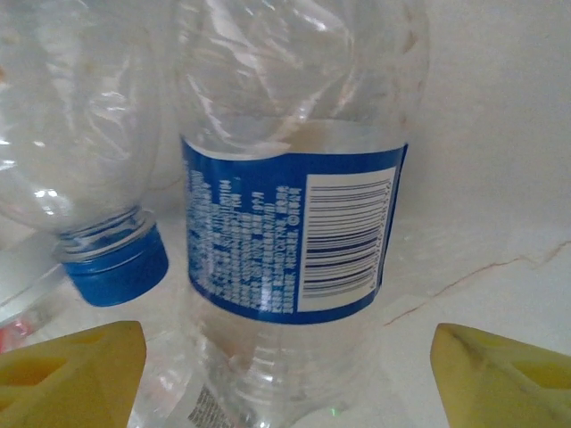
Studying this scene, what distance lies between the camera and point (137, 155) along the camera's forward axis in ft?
0.385

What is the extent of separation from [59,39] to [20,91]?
0.041 m

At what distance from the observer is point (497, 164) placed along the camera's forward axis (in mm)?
119

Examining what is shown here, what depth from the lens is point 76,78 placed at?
11.8 centimetres

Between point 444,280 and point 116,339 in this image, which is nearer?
point 116,339

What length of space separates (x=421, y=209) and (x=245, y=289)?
78mm

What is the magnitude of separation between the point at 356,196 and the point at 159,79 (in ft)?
0.275

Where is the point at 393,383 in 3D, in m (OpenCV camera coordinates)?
(0.053, 0.082, 0.168)

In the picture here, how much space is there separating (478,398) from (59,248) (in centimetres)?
11.7

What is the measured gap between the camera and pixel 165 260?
0.386 ft

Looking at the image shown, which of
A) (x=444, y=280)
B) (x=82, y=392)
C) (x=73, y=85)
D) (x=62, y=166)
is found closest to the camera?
(x=82, y=392)

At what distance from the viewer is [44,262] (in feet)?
0.369

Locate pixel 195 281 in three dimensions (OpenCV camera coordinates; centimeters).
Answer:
(-2.3, 1.8, 9.3)

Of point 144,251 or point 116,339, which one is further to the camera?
point 144,251

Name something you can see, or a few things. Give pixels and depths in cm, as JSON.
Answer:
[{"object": "blue-label bottle", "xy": [285, 232], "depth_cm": 7.5}]

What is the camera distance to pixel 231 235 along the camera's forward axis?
7.9 cm

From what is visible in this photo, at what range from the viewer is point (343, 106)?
0.223 feet

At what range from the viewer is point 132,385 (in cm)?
8.9
